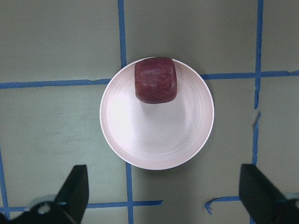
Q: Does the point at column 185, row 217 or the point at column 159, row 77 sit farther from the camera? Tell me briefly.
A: The point at column 185, row 217 lies farther out.
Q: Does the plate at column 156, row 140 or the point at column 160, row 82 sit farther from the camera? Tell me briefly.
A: The plate at column 156, row 140 lies farther out.
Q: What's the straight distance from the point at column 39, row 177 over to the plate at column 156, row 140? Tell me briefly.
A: 0.231 m
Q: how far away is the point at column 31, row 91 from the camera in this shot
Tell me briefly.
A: About 0.445 m.
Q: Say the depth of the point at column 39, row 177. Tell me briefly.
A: Roughly 0.473 m.
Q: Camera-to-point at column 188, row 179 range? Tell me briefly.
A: It's 0.486 m away.
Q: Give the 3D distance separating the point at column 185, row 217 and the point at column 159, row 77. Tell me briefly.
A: Around 0.293 m.
